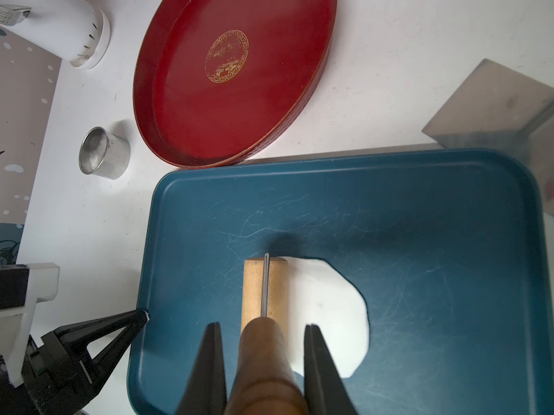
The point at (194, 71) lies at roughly 33 centimetres from the camera.
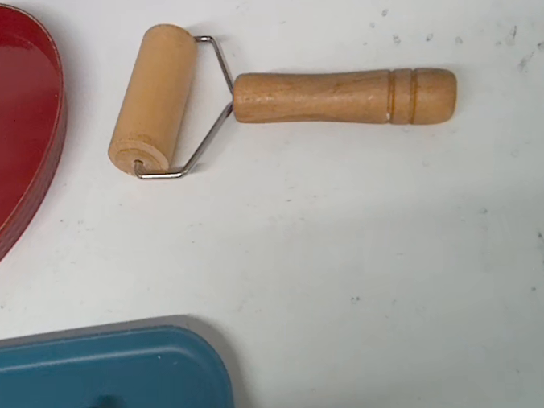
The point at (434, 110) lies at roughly 32 centimetres from the camera.
